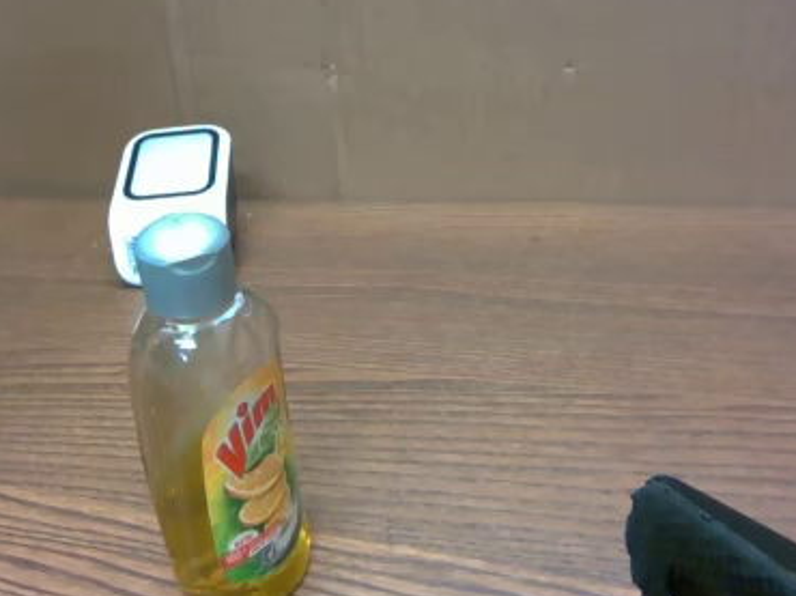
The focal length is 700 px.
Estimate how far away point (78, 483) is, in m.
0.355
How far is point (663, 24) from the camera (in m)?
0.510
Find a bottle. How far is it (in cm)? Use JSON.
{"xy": [209, 407], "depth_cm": 22.5}
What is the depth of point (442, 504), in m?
0.318
